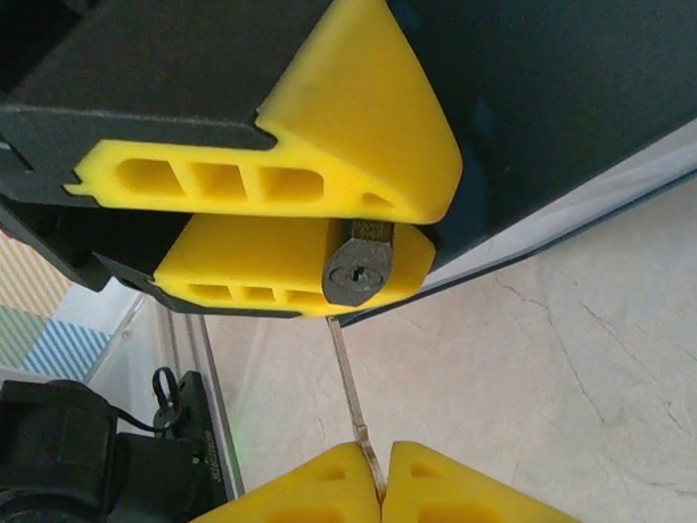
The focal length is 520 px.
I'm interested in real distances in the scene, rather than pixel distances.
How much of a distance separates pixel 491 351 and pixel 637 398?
73 mm

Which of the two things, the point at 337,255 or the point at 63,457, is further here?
the point at 63,457

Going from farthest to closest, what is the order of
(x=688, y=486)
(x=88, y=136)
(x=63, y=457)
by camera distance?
1. (x=63, y=457)
2. (x=688, y=486)
3. (x=88, y=136)

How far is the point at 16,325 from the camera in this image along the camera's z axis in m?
0.628

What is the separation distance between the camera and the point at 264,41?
79mm

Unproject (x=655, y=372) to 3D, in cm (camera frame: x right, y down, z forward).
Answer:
(12.1, 4.4, 19.7)

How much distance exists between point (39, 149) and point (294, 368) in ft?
1.006

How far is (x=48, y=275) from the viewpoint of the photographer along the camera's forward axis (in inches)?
23.87

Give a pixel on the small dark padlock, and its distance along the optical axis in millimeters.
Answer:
(359, 267), 105 millimeters

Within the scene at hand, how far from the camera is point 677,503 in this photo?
0.575 ft

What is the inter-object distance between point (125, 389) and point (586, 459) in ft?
1.690

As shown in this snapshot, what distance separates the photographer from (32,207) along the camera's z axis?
107 millimetres

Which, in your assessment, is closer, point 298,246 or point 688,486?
point 298,246

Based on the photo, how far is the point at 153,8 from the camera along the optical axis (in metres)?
0.080

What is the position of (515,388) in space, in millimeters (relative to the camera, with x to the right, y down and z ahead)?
(78, 59, 239)

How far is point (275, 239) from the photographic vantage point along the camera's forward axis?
0.122m

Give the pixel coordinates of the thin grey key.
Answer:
[349, 382]

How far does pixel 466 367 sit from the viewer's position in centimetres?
26.4

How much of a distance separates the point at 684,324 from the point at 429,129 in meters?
0.164
